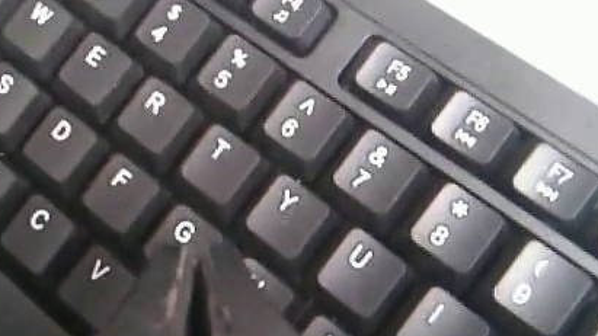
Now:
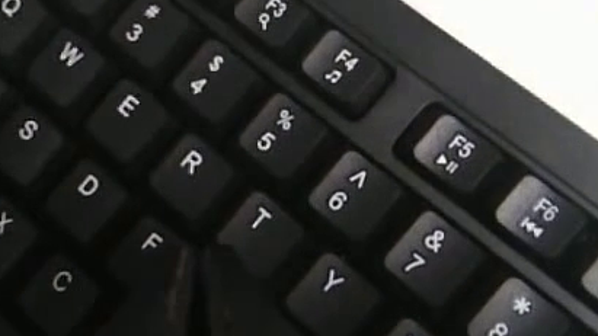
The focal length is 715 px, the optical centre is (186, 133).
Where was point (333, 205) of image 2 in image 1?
[286, 132]
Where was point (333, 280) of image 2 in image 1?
[289, 199]
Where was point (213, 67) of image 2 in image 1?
[171, 16]
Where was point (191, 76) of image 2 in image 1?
[152, 25]
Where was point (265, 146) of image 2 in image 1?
[222, 83]
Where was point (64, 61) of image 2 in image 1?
[36, 20]
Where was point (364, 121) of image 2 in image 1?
[311, 56]
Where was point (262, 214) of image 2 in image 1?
[221, 145]
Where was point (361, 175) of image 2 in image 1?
[309, 103]
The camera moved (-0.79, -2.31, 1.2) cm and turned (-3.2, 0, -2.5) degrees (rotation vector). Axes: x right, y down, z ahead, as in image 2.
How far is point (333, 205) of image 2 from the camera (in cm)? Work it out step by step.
Match in image 1: (286, 132)
Lens distortion: small
With the camera's turn undone = (286, 132) rotated by (3.2, 0, 2.5) degrees = (287, 96)
Parallax in y = 96 - 205 = -109 px
Pixels from centre = 96 - 133 = -37 px
Depth = (focal length * move down - pixels from centre * move ahead) / parallax = (715 * (-2.31) - (-37) * 1.2) / (-109) = (-1651.65 - (-44.4)) / (-109) = -1607.25 / (-109) = 14.7 cm
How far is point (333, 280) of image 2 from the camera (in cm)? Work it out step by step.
Match in image 1: (289, 199)
Lens distortion: small
With the camera's turn undone = (289, 199) rotated by (3.2, 0, 2.5) degrees = (287, 163)
Parallax in y = 163 - 280 = -117 px
Pixels from centre = 163 - 133 = 30 px
Depth = (focal length * move down - pixels from centre * move ahead) / parallax = (715 * (-2.31) - 30 * 1.2) / (-117) = (-1651.65 - 36) / (-117) = -1687.65 / (-117) = 14.4 cm
